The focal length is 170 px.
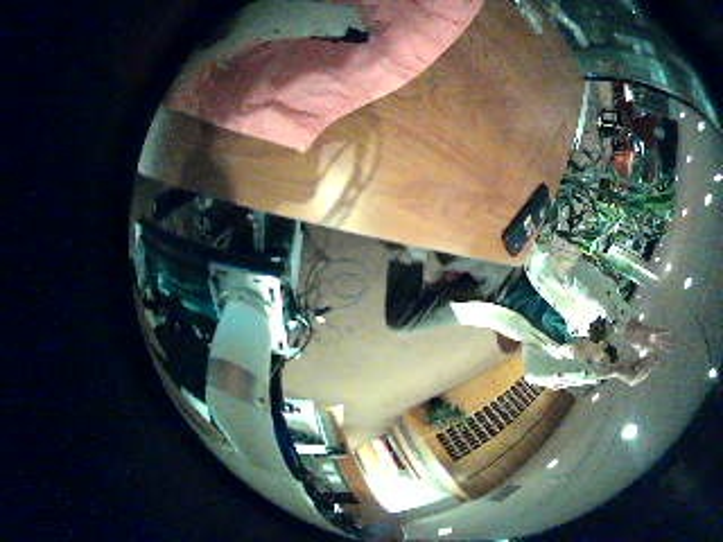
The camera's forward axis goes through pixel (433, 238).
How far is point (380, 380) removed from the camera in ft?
5.570

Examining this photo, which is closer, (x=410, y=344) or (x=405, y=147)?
(x=405, y=147)

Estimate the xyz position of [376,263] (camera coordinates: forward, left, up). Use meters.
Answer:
(1.034, 0.365, -0.154)

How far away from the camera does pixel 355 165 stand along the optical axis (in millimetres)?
147

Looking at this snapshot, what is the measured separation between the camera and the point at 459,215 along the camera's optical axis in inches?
9.20

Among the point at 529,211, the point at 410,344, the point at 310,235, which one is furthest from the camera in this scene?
the point at 410,344

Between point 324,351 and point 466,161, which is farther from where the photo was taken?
point 324,351

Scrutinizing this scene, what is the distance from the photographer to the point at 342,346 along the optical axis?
46.97 inches

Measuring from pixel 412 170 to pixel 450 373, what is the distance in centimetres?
366.1

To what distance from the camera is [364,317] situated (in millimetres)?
1173

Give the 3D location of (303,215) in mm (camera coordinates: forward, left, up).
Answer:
(141, 128, 23)

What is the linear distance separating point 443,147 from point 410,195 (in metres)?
0.068

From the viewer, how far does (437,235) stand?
229 mm

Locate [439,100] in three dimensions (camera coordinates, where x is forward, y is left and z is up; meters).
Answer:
(0.154, -0.006, 0.152)

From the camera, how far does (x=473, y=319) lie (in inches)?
26.98

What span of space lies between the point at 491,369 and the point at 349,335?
4.603m

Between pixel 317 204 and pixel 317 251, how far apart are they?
34.31 inches

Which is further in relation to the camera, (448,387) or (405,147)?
(448,387)

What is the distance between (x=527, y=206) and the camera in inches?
11.84

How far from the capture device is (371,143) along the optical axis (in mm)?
146

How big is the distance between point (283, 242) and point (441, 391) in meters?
4.469

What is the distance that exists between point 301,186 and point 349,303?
115.4cm

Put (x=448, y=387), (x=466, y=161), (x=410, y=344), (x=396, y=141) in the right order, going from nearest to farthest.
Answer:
(x=396, y=141), (x=466, y=161), (x=410, y=344), (x=448, y=387)
